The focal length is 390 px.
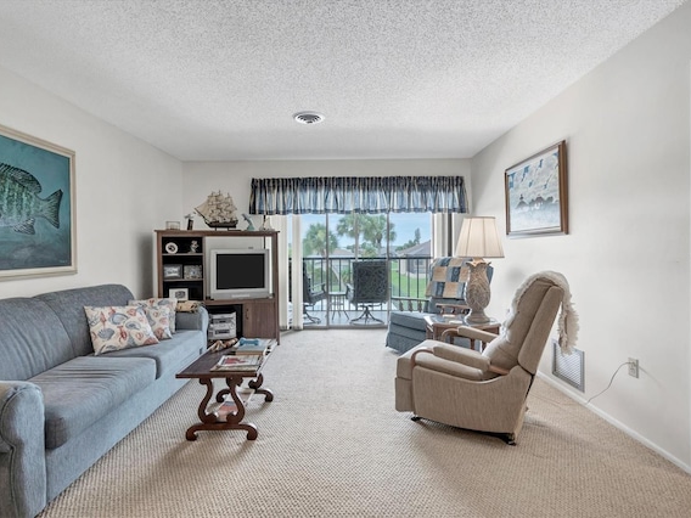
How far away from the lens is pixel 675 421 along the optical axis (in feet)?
6.83

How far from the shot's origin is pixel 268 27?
2.14 m

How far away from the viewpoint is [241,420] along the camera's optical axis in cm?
253

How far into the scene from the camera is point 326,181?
17.1 ft

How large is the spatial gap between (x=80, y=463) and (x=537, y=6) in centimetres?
329

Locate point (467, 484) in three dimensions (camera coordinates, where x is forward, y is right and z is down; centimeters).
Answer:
(194, 61, 113)

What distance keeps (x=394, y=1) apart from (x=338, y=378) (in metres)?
2.86

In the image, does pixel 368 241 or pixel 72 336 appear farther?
pixel 368 241

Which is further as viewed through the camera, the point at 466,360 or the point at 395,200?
the point at 395,200

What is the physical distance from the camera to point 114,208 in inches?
149

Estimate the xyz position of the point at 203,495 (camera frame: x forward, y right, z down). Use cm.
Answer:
(188, -68, 114)

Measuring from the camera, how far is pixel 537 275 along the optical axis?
2.30 meters

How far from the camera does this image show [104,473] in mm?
2073

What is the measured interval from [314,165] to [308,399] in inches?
127

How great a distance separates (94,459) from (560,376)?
130 inches

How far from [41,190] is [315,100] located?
7.10 ft

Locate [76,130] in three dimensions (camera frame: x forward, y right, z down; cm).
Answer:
(326, -225, -107)

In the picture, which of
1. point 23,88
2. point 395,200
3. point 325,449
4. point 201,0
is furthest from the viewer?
point 395,200

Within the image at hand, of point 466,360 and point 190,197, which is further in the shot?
point 190,197

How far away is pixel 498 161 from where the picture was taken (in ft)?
14.4

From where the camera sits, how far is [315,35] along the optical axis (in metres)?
2.22

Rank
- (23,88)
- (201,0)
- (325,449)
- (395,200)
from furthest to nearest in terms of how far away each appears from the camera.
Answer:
(395,200) > (23,88) > (325,449) > (201,0)

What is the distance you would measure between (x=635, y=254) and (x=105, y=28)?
3.31m
